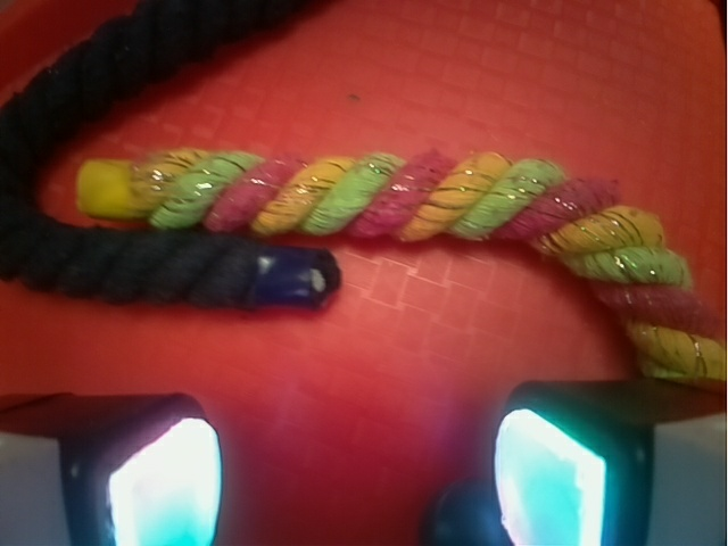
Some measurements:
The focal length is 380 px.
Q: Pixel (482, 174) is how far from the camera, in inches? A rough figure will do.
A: approximately 3 inches
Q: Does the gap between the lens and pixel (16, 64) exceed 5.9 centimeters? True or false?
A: true
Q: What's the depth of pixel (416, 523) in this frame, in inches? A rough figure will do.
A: approximately 3 inches
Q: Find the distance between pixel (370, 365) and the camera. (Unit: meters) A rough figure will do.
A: approximately 0.08 meters
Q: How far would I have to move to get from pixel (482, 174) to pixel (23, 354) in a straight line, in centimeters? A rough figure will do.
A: approximately 12 centimeters
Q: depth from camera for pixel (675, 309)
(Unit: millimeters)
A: approximately 69 millimeters
